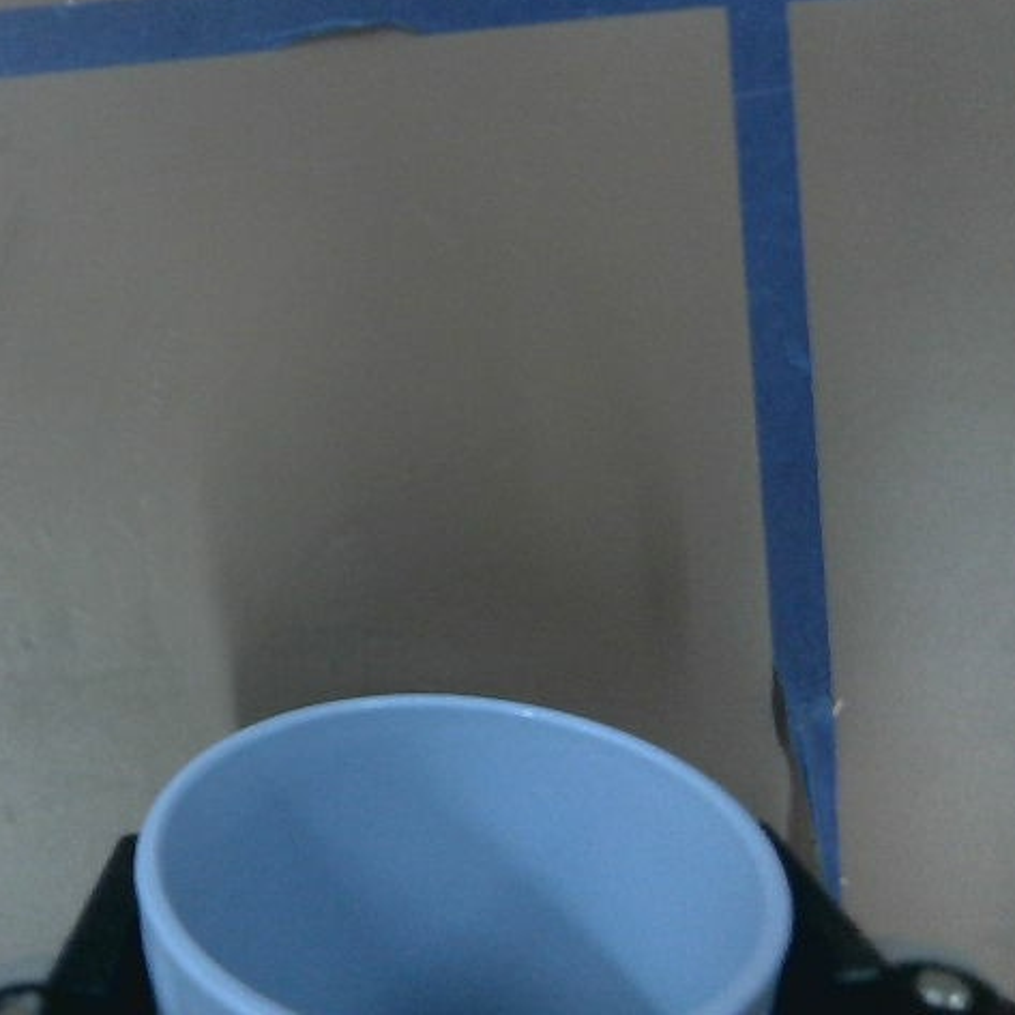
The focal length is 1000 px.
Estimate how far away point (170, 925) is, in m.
0.113
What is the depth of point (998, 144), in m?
0.163
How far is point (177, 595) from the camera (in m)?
0.165
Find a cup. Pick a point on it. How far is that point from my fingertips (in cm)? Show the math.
Where the fingertips would meet: at (439, 861), depth ≈ 16.0 cm
Cup: at (376, 855), depth ≈ 15.6 cm
Forward = object depth - fingertip depth = 15.6 - 16.0 = -0.4 cm
Right of the fingertips ≈ -1.0 cm
Down from the fingertips ≈ -0.3 cm
Total distance = √(forward² + right² + down²) = √((-0.4)² + (-1.0)² + (-0.3)²) = 1.1 cm
